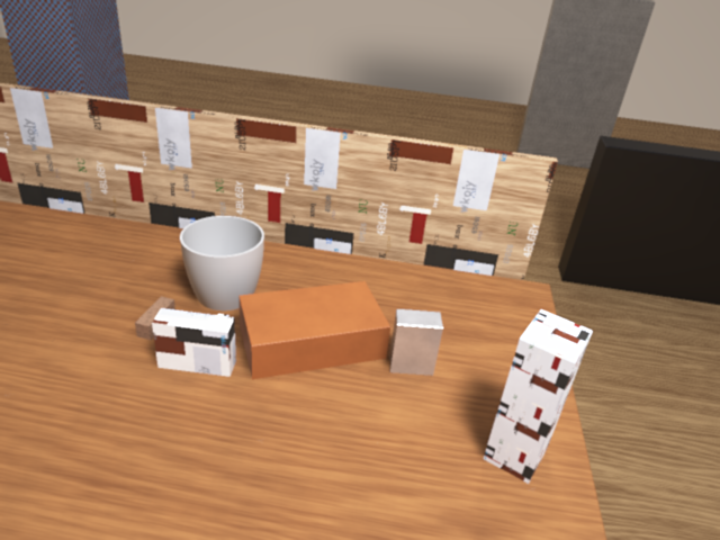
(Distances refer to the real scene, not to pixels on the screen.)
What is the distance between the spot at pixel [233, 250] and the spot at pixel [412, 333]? about 0.348m
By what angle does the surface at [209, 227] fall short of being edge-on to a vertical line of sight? about 2°
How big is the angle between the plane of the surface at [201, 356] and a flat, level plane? about 90°
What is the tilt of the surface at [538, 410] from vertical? about 0°
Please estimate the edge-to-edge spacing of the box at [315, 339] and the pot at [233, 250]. about 0.031m
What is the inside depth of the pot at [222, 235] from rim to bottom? about 0.102m
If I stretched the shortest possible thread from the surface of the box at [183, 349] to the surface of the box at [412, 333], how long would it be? about 0.214m
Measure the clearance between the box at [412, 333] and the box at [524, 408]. about 0.119m
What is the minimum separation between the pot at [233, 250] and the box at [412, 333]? about 0.226m
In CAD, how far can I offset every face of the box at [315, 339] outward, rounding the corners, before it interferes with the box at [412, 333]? about 0.005m
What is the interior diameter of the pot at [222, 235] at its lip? about 0.117m
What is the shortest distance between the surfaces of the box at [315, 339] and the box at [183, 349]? about 0.016m
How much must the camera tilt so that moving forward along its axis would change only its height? about 57°
